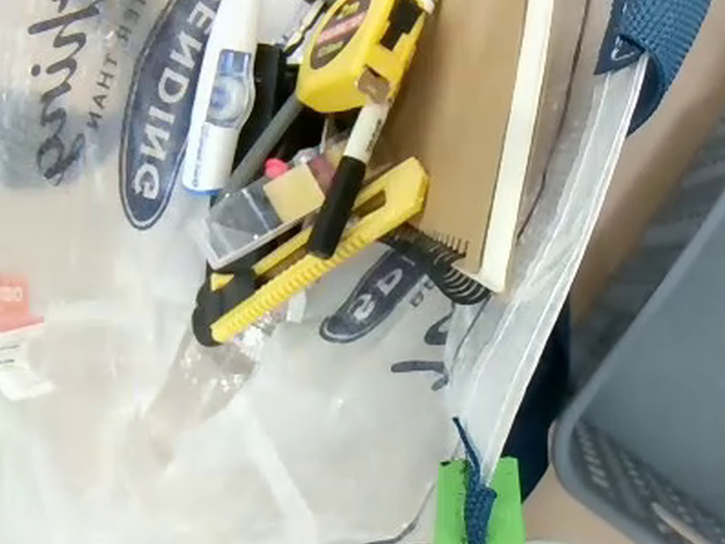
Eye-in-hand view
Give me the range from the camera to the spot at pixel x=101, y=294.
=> 27.5 cm.
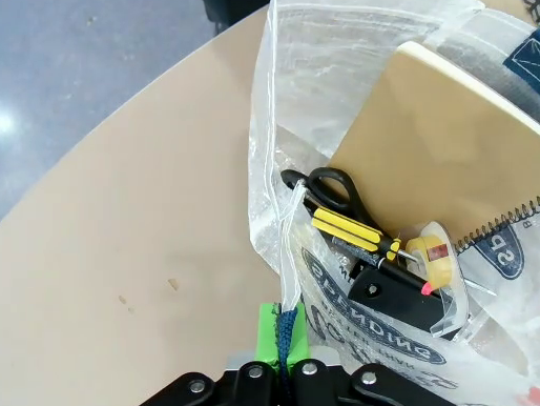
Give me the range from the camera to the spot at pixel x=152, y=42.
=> 144.4 cm.
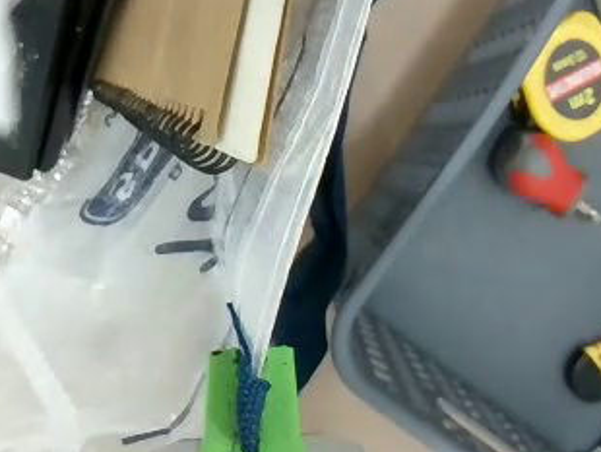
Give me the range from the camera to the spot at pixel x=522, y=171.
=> 32.9 cm.
